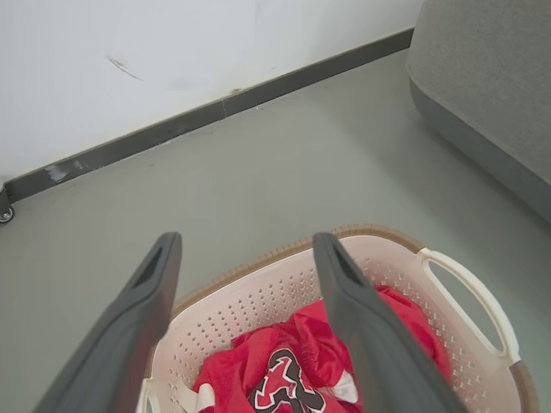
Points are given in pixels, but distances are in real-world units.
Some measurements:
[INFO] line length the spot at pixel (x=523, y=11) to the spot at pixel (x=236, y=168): 47.0 centimeters.
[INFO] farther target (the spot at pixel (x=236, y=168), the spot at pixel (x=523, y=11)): The spot at pixel (x=236, y=168).
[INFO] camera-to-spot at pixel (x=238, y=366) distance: 35.6 centimeters.
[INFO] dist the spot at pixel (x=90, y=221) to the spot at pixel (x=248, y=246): 31.0 centimeters.
